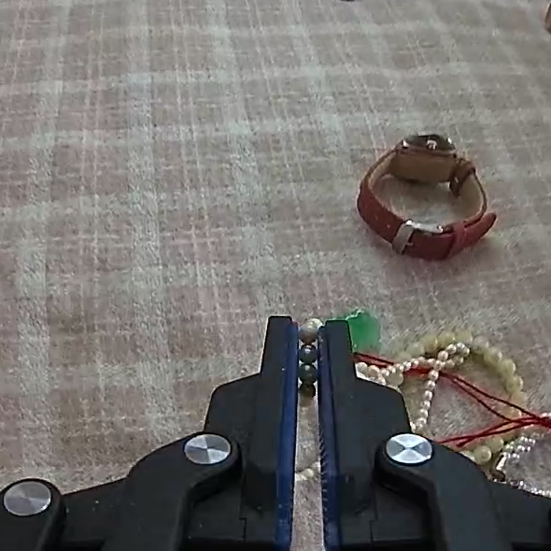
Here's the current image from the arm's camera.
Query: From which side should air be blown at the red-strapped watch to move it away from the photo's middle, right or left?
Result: Left
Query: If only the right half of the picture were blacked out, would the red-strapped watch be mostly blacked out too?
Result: Yes
